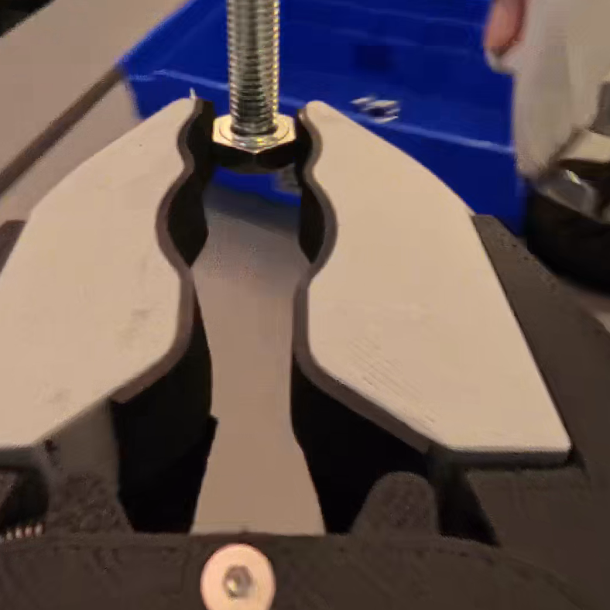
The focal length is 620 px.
How far away from the viewer does the spot at pixel (511, 331) sit? Tell me briefly.
Approximately 8.1 cm.
Estimate depth: the spot at pixel (326, 486). Tell me briefly.
34.7 cm or so.
Tell me the distance from the camera to the grey counter @ (12, 132). Tell me briefly.
51.7 cm.
Not the pixel distance, the real one: how far is the open blue plastic bin @ (391, 75) from the threaded steel bolt @ (251, 55)? Tell me briefly.
About 49.6 cm, straight-line.
Which is closer to the camera if you compare the threaded steel bolt @ (251, 55) and the open blue plastic bin @ (391, 75)? Answer in a sentence.
The threaded steel bolt is nearer the lens.
